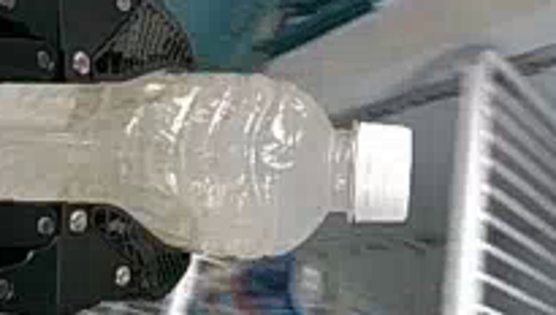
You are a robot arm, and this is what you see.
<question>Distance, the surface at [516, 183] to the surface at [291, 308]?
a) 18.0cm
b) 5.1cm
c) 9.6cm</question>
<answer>a) 18.0cm</answer>
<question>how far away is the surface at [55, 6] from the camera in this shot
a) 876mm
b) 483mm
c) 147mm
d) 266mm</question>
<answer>c) 147mm</answer>
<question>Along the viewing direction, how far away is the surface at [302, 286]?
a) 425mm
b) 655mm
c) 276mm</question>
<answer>a) 425mm</answer>
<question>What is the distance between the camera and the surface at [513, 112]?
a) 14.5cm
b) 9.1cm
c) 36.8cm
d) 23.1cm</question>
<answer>c) 36.8cm</answer>
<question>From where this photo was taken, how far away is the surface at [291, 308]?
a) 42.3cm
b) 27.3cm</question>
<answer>a) 42.3cm</answer>
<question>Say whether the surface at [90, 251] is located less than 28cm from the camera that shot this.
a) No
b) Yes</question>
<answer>b) Yes</answer>
